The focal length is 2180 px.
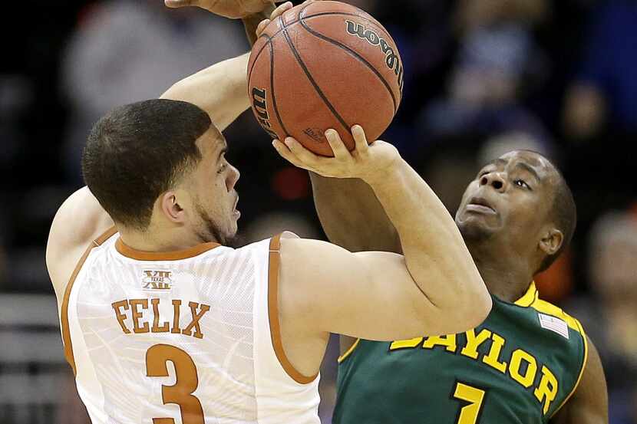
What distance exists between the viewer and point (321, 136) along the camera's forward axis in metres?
7.26

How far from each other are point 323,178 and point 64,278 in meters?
1.54

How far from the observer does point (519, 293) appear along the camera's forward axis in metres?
9.91

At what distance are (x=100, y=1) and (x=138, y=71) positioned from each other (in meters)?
3.15

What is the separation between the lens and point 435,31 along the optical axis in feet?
71.4

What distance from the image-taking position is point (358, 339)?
31.4ft

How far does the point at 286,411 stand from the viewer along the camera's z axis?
24.6ft

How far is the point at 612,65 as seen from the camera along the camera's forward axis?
835 inches

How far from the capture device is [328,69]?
7.40 metres

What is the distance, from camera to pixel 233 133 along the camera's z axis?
20.8m

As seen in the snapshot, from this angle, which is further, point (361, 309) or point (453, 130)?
point (453, 130)

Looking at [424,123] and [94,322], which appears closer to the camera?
[94,322]

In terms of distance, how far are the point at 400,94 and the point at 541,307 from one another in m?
2.37

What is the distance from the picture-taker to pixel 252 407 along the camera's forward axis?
7469 millimetres

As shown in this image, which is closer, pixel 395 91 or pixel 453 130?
pixel 395 91

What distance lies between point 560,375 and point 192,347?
8.12ft

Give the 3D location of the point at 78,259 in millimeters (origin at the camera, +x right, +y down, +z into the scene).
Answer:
(-903, 179, 8209)

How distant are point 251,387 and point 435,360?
6.38 ft

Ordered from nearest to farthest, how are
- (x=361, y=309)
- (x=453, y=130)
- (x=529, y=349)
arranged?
(x=361, y=309)
(x=529, y=349)
(x=453, y=130)

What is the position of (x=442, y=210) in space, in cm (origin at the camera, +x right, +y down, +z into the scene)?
(42, -1, 739)

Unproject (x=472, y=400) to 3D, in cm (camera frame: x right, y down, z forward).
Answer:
(65, 79, 917)

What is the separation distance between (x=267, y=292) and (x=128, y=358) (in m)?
0.62

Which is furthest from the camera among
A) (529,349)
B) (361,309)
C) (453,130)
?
(453,130)
